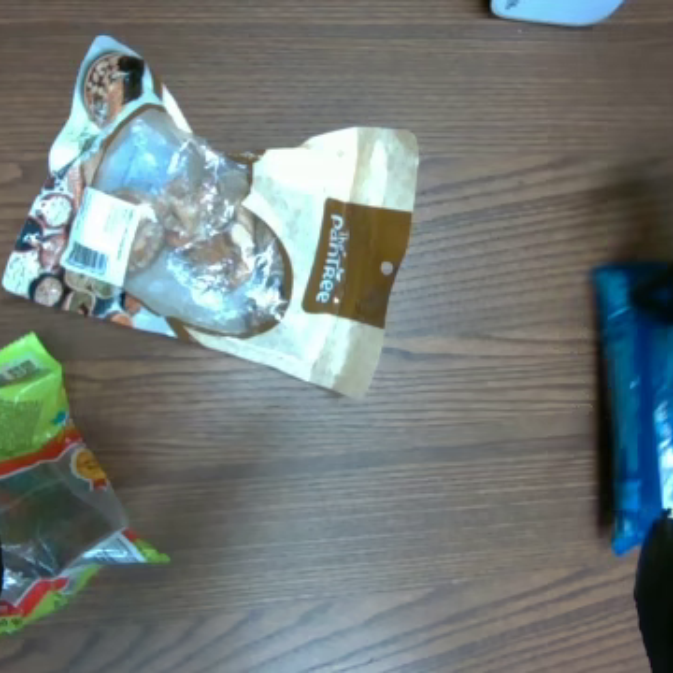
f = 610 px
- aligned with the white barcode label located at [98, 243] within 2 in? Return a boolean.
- False
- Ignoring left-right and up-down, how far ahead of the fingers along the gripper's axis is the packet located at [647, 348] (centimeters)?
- Approx. 27.8 cm.
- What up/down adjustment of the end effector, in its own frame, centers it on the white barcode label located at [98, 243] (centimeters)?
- 3.0 cm down.
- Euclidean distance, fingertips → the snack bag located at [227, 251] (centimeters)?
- Approx. 27.7 cm.
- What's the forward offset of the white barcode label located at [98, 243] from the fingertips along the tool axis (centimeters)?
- Approx. 25.9 cm.
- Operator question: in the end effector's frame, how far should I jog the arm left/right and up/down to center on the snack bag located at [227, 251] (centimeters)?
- 4.9 cm left, then 3.9 cm down.
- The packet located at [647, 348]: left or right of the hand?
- Right.
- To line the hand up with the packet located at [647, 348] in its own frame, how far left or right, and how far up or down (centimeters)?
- 21.8 cm right, then 10.6 cm down.
